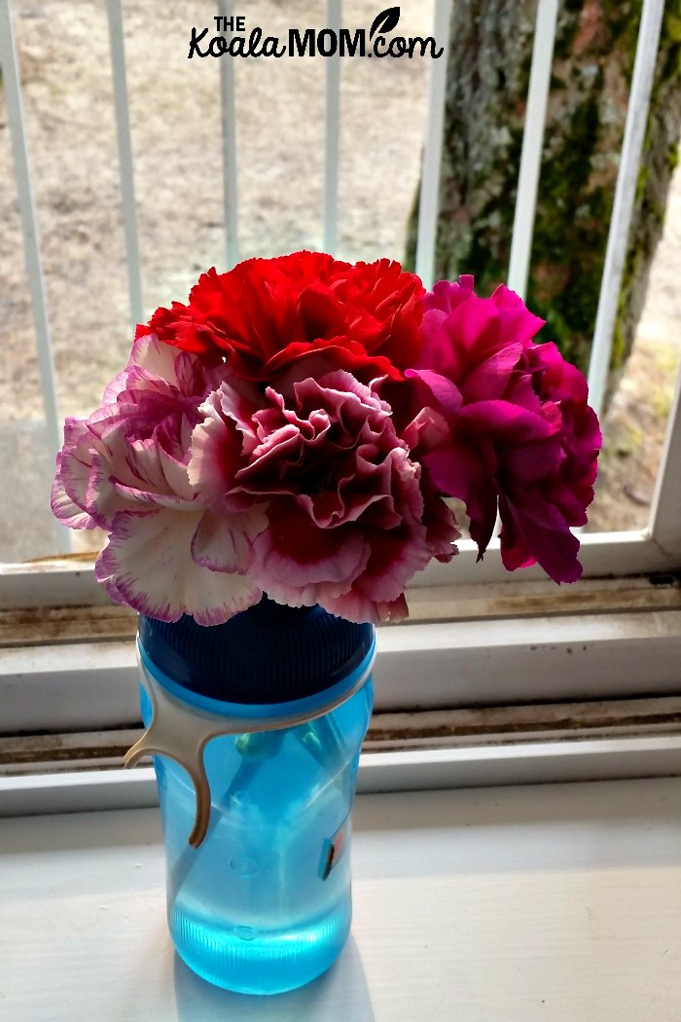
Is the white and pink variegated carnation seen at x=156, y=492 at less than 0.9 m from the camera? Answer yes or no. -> yes
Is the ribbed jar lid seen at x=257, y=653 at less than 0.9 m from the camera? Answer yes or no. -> yes
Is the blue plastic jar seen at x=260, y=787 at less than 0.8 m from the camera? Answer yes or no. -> yes
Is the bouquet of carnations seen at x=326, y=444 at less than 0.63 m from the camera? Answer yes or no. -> yes
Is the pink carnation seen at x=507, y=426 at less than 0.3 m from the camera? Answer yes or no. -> no
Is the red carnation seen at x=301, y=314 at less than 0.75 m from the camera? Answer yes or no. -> yes
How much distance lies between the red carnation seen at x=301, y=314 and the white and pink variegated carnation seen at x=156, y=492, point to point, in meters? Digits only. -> 0.060
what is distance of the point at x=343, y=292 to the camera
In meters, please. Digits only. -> 0.435
